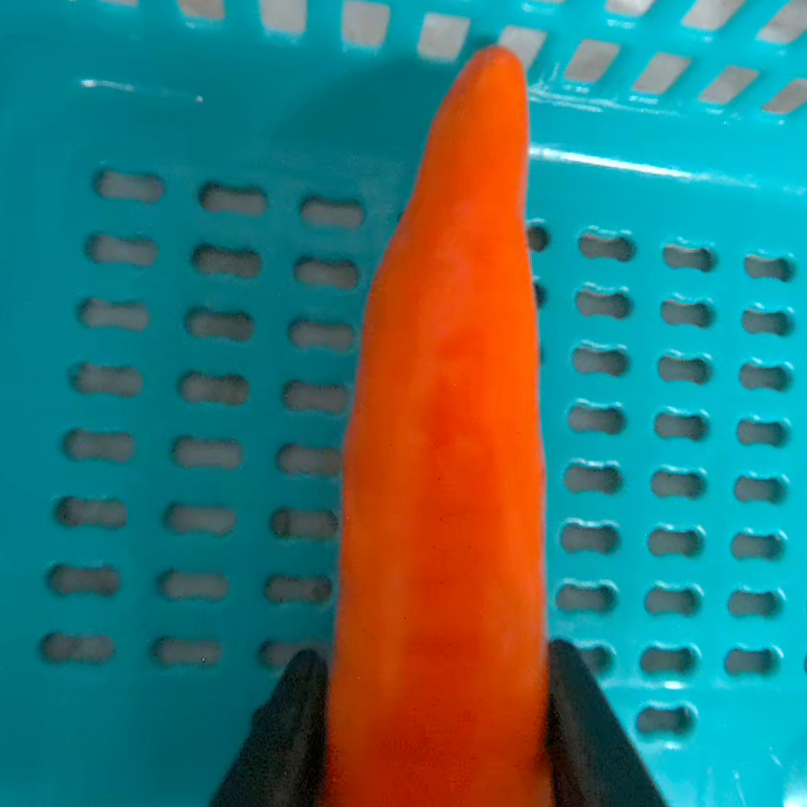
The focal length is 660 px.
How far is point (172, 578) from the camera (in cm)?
12.0
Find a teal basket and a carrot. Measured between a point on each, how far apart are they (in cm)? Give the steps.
Teal basket: at (1, 9), depth ≈ 9.5 cm
Carrot: at (436, 769), depth ≈ 6.9 cm
Offset across the image ≈ 10.6 cm
Depth offset = 9.5 − 6.9 = 2.6 cm
Total distance = √(offset across the image² + depth offset²) = √(10.6² + 2.6²) = 10.9 cm
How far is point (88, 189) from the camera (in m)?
0.110
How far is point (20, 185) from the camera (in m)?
0.107
